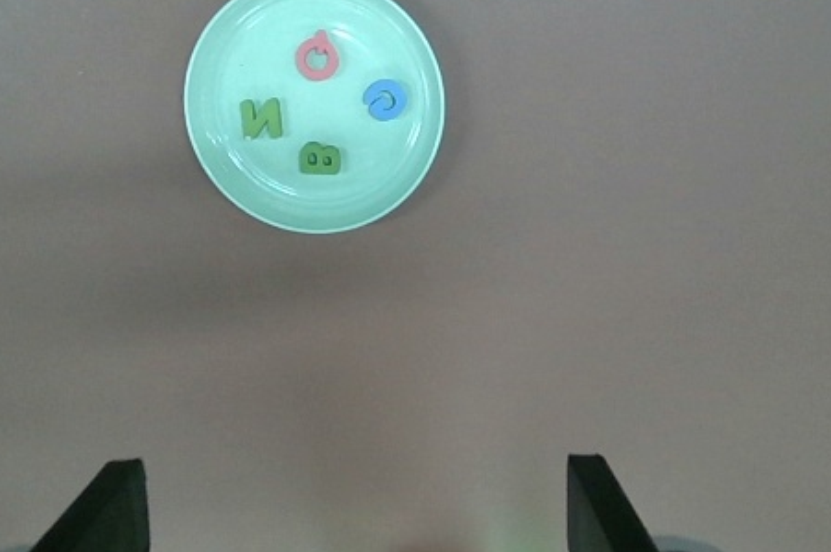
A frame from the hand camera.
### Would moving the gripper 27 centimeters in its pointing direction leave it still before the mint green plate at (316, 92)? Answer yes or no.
Yes.

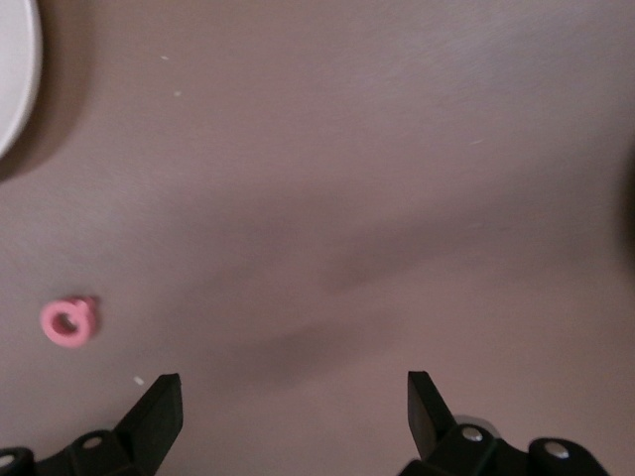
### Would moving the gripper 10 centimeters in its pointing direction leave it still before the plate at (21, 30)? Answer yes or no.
No.

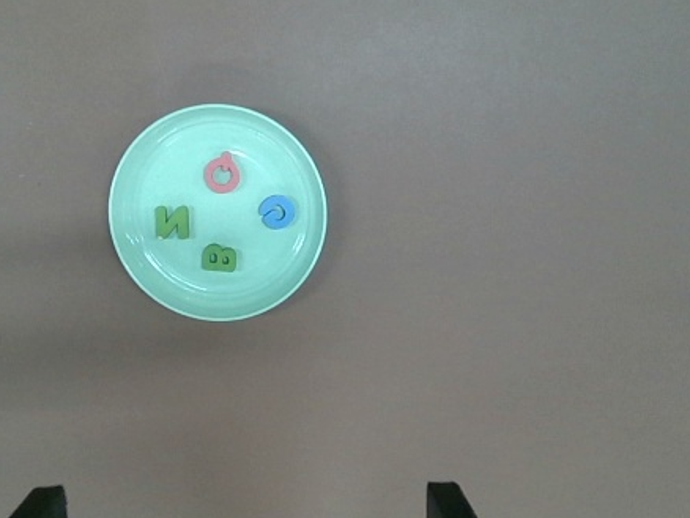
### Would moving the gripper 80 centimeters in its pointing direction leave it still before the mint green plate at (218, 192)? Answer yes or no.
No.

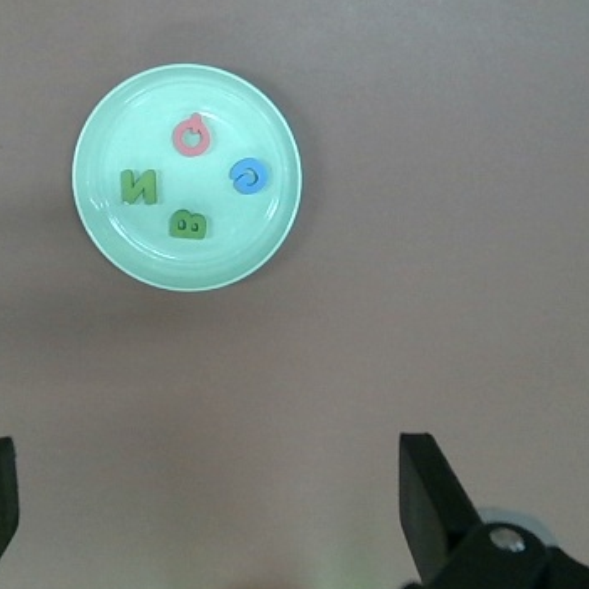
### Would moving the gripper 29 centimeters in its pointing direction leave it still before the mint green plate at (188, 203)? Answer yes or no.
Yes.

